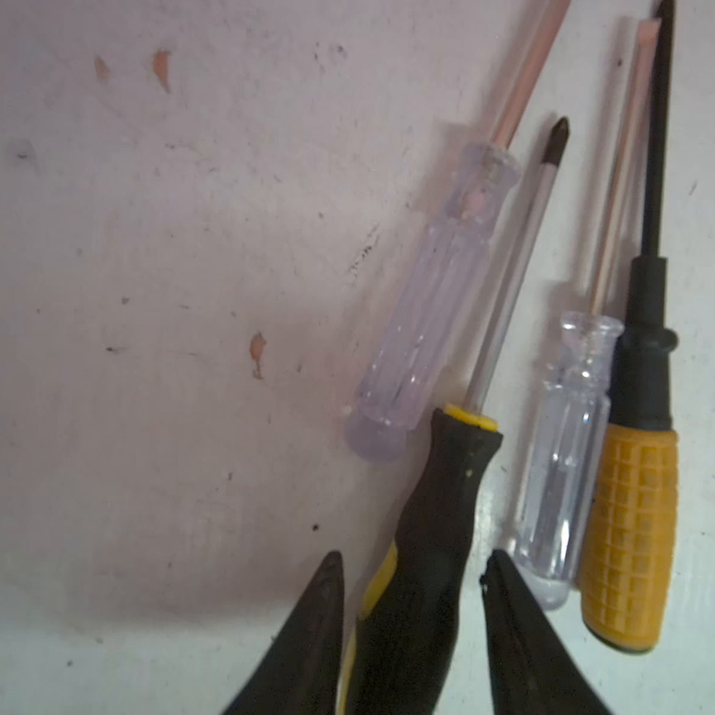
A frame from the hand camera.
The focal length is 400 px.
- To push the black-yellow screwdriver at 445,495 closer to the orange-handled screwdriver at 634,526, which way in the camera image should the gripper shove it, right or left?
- Right.
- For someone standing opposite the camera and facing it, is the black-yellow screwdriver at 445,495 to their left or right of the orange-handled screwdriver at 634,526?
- Right.
